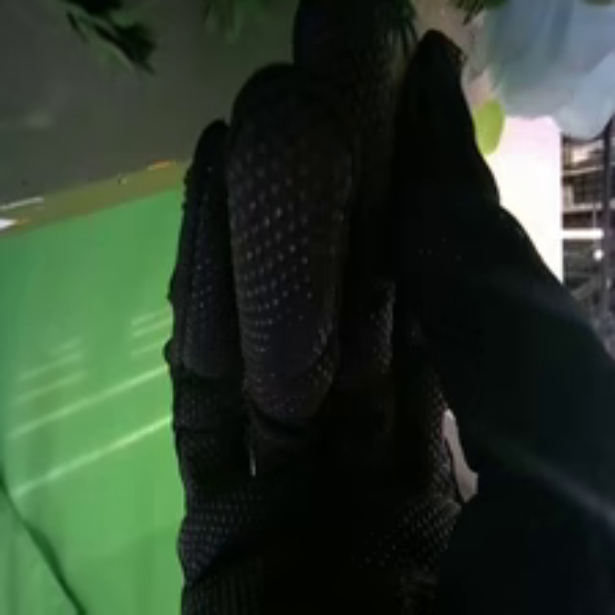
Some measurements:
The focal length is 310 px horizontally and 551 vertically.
Please tell me the depth of the surface at 166,481 as seen from the camera.
about 122.5 centimetres

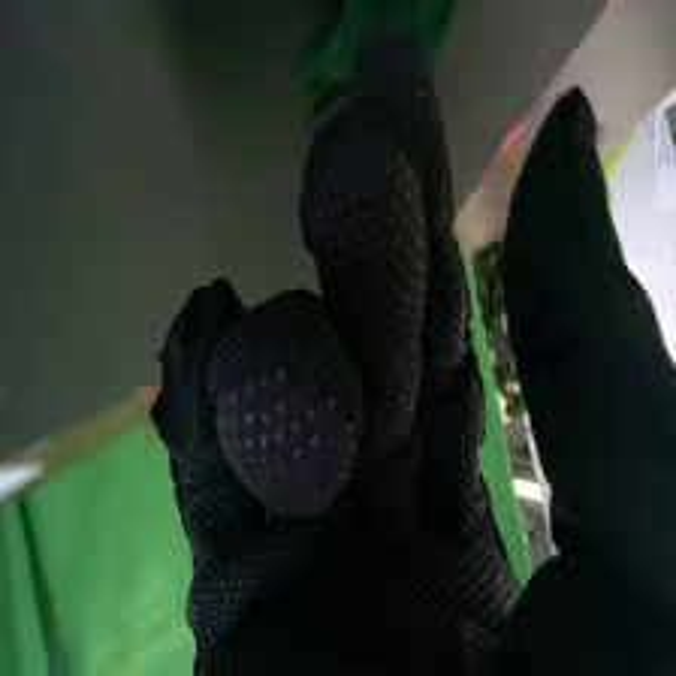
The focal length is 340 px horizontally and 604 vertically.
Please tell me the depth of the surface at 16,360 as seen from the camera.
about 18.3 centimetres

